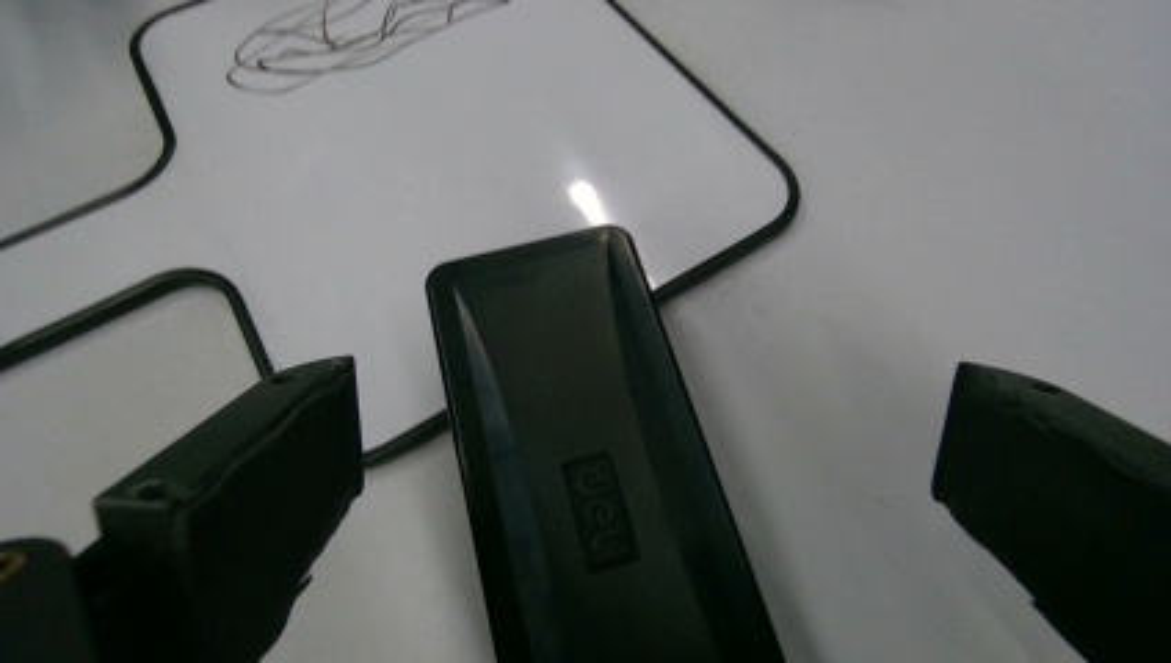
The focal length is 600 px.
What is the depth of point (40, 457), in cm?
15.4
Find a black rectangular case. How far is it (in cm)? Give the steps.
Location: (617, 573)
Edges: (463, 488), (702, 441)
Size in pixels = √((702 − 463)² + (488 − 441)²) = 244 px
Real size ≈ 4.8 cm
Depth = focal length × real size / size in pixels = 600 × 4.8 / 244 = 11.8 cm
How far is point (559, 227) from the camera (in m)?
0.177
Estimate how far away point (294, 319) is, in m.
0.166
